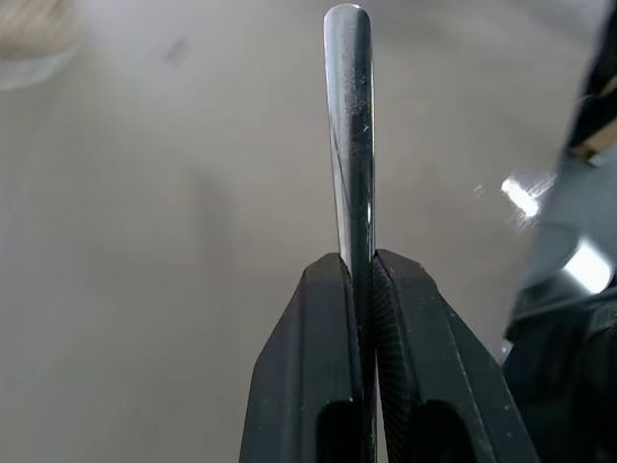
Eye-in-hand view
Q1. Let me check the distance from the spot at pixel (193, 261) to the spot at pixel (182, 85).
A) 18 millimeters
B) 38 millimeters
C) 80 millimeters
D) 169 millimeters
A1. C

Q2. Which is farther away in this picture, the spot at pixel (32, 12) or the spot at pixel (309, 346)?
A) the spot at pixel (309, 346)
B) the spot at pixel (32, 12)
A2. B

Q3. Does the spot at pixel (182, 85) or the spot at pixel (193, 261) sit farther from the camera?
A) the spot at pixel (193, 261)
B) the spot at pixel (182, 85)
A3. B

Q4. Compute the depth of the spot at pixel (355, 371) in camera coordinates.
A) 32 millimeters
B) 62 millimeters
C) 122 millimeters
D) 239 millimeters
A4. B

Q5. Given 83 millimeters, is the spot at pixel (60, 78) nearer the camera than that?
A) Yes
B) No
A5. B

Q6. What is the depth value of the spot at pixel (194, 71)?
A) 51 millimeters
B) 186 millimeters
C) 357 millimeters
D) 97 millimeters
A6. B

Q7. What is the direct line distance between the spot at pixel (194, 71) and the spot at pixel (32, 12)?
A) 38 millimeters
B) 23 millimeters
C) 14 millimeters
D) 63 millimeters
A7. D

